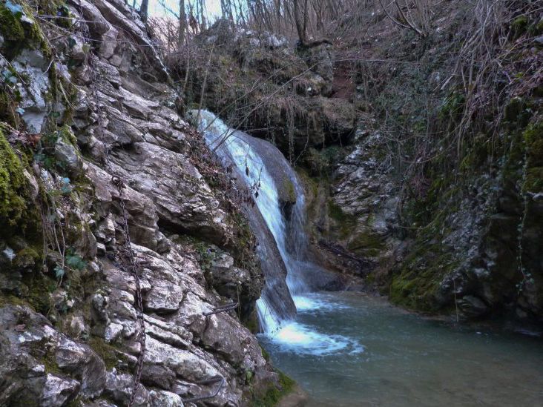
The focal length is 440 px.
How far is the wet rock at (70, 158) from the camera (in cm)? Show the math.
Edge pixels: (55, 145), (82, 172)
Real size: about 25.5 cm
Size in pixels = sqrt((82 - 55)^2 + (172 - 145)^2) = 38 px
Distance = focal length * real size / size in pixels = 440 * 25.5 / 38 = 295.3 cm
